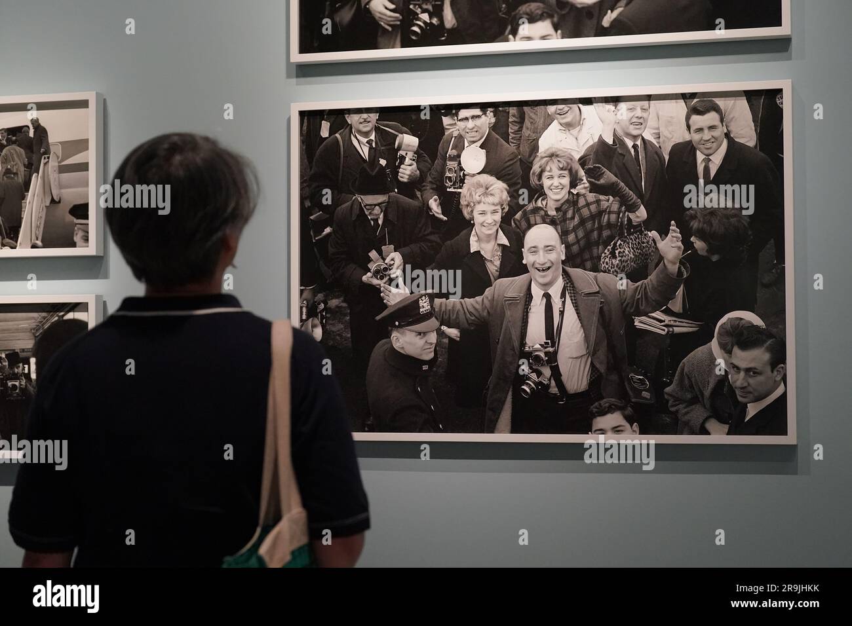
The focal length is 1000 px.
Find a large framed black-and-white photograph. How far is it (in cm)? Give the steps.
Pixel: (552, 264)
Opposite edges: (293, 247), (791, 274)
Apparent span = sqrt((791 - 293)**2 + (274 - 247)**2) = 499 px
True span ~ 112.7 cm
Distance = focal length * true span / apparent span = 1000 * 112.7 / 499 = 225.9 cm
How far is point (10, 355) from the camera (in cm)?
239.5
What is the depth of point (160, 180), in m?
1.48
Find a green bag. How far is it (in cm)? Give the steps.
Pixel: (278, 477)
Opposite edges: (276, 566), (283, 320)
Apparent span = sqrt((283 - 276)**2 + (566 - 320)**2) = 246 px
True span ~ 35.6 cm
Distance = focal length * true span / apparent span = 1000 * 35.6 / 246 = 144.7 cm
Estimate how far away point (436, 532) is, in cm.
229.7
